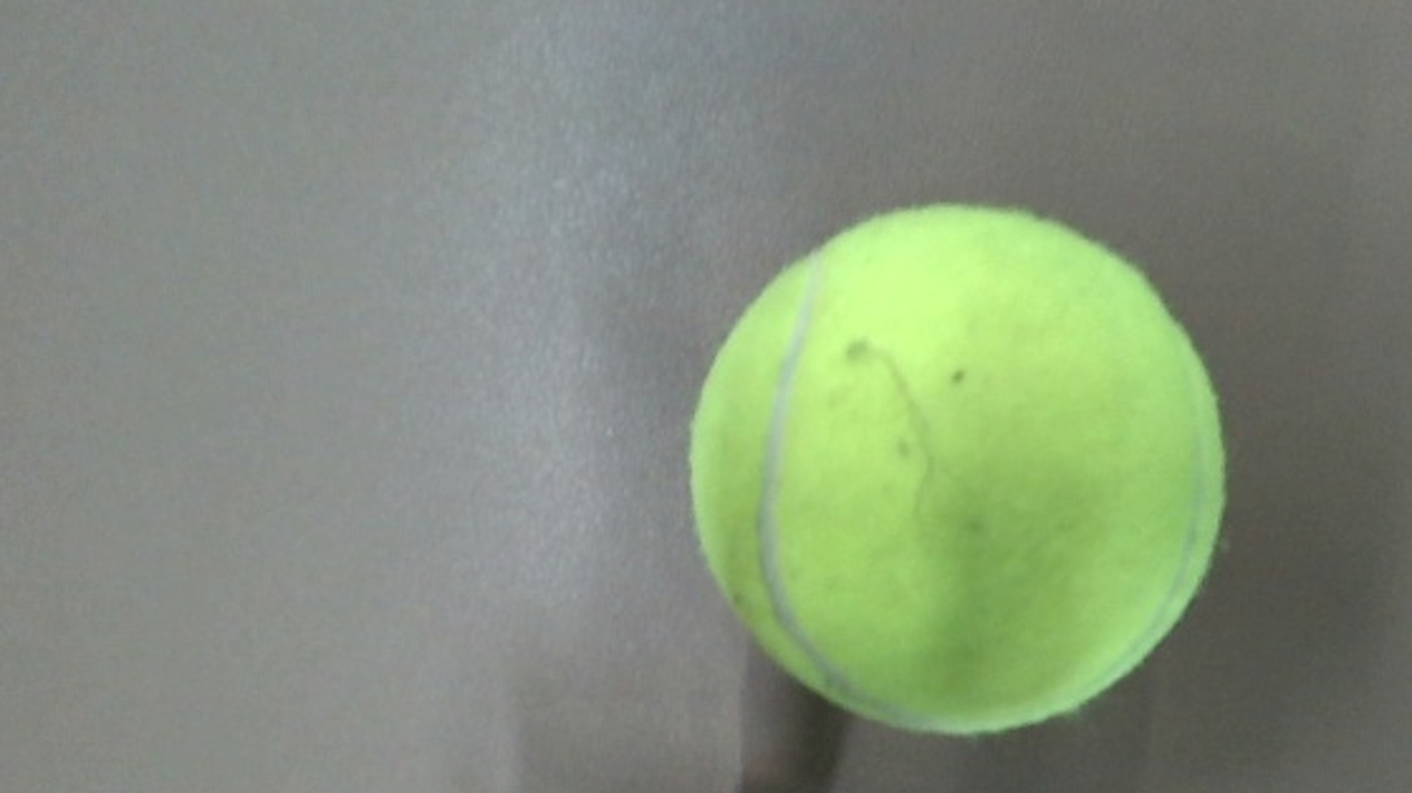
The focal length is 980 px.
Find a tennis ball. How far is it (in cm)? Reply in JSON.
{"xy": [953, 450], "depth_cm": 9.6}
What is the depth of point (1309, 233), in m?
0.141
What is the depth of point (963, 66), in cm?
13.9
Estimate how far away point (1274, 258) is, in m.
0.141
